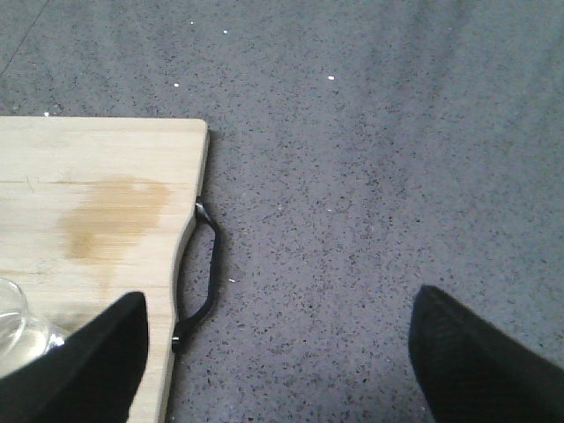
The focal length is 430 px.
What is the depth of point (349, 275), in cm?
30.3
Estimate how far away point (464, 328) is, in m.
0.091
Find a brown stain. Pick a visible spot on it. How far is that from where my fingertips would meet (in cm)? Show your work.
Where the fingertips would meet: at (287, 319), depth ≈ 11.7 cm
Brown stain: at (120, 209), depth ≈ 31.4 cm
Forward = object depth - fingertip depth = 31.4 - 11.7 = 19.7 cm
Right of the fingertips ≈ -12.0 cm
Down from the fingertips ≈ -2.7 cm
Straight-line distance = sqrt(forward^2 + right^2 + down^2) = sqrt(19.7^2 + (-12.0)^2 + (-2.7)^2) = 23.2 cm
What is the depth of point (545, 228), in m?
0.329
